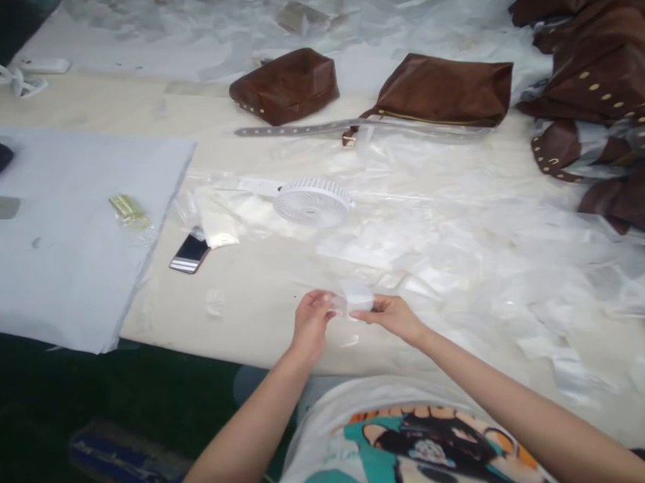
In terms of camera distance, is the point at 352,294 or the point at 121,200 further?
the point at 121,200

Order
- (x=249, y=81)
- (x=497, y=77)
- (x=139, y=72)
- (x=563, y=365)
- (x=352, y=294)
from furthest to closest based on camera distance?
(x=139, y=72) > (x=249, y=81) > (x=497, y=77) > (x=563, y=365) > (x=352, y=294)

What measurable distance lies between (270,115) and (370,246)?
574 mm

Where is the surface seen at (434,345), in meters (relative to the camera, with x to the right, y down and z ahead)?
(0.163, 0.202, 0.371)

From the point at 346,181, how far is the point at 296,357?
0.55 m

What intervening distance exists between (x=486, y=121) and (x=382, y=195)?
38.2 cm

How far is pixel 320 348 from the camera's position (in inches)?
16.36

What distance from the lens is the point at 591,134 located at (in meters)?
0.57

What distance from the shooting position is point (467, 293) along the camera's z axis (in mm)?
562

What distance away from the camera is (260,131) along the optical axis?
2.390 feet

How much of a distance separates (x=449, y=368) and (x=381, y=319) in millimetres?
118

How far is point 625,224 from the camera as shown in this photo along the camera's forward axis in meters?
0.53

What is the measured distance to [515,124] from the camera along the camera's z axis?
66.6cm

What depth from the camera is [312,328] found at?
41.3 centimetres

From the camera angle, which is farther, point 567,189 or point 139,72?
point 139,72

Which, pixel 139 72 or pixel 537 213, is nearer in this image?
pixel 537 213

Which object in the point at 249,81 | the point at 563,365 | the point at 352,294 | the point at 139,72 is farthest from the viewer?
the point at 139,72

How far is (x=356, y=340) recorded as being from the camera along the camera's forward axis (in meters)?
0.58

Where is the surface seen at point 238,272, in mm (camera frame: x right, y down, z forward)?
(-211, 103, 631)

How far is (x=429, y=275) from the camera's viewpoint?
0.57 m

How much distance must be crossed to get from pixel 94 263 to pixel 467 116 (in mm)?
1109

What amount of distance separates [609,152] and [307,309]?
2.839 ft

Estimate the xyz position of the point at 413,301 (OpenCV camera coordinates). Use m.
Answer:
(0.207, 0.179, 0.568)
